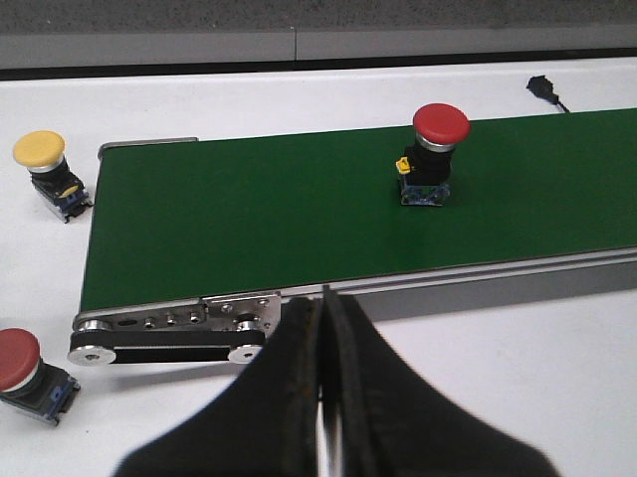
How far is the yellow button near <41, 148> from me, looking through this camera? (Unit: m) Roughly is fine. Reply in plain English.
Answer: The estimated depth of the yellow button near <41, 148> from the camera is 0.39 m.
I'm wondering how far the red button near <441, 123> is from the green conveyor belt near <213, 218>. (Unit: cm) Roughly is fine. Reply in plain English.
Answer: The real-world distance between the green conveyor belt near <213, 218> and the red button near <441, 123> is approximately 18 cm.
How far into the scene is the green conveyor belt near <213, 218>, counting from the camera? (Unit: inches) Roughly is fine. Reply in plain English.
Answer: The green conveyor belt near <213, 218> appears at a camera distance of 14 in.
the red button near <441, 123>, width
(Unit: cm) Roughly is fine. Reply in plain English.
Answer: In reality, the red button near <441, 123> is 4 cm wide.
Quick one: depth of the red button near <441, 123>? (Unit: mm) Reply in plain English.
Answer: The camera sees the red button near <441, 123> at a depth of 336 mm.
